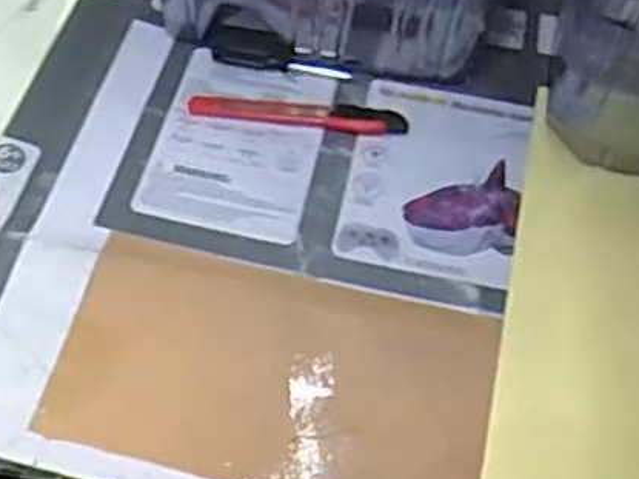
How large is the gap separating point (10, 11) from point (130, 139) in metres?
0.13

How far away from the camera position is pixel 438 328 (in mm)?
452

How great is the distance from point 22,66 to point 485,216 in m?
0.28

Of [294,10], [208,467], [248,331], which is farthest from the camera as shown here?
[294,10]

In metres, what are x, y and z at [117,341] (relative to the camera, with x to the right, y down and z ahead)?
(-0.096, 0.049, 0.428)

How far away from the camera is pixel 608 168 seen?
50.7cm

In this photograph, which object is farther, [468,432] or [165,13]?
[165,13]

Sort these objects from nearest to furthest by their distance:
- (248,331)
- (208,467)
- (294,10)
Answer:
(208,467), (248,331), (294,10)

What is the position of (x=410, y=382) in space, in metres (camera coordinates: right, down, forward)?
(0.043, 0.068, 0.437)

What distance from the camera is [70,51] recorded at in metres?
0.53

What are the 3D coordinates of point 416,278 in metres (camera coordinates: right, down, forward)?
(0.049, 0.019, 0.464)

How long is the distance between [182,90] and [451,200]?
16.9 cm

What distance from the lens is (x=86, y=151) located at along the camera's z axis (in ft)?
1.61

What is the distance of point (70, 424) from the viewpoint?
0.41 m

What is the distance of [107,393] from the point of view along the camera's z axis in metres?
0.41

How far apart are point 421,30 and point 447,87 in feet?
0.16

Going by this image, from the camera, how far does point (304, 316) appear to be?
0.45 meters

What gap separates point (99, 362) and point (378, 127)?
205 mm

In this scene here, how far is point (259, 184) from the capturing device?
0.49 meters

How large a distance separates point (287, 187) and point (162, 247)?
0.08 m

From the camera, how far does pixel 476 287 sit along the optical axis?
1.521 ft

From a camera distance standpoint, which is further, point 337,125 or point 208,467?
point 337,125

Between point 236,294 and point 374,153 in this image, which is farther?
point 374,153
